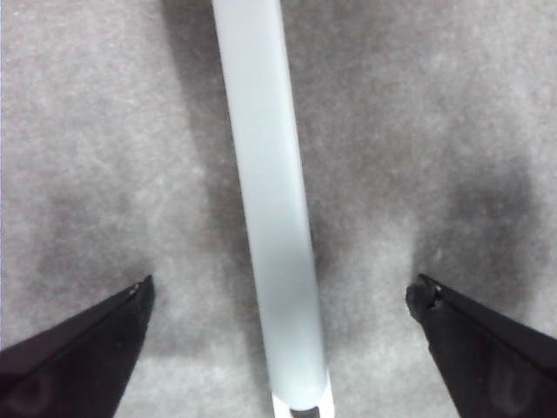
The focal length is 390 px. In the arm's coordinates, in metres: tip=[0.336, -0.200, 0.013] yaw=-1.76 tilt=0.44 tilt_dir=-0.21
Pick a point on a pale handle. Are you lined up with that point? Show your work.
Pale handle: pixel (269, 219)
Going straight down, the gripper lands at: (284, 289)
Offset right in the image ≈ -0.005 m
Offset up in the image ≈ 0.024 m
Image right, in the arm's axes = (cos(yaw), sin(yaw)) = (cos(-1.76), sin(-1.76)) = (-0.188, -0.982)
Image up, in the arm's axes = (-sin(yaw), cos(yaw)) = (0.982, -0.188)
Move = offset right * image right + offset up * image up = -0.005 * (-0.188, -0.982) + 0.024 * (0.982, -0.188) = (0.025, 0.000) m
New position = tip + move = (0.336, -0.200) + (0.025, 0.000) = (0.361, -0.200) m
Distance to move = sqrt(0.025^2 + 0.000^2) = 0.025 m
Lined up (within 0.02 m)? 0.025 >= 0.02, so no
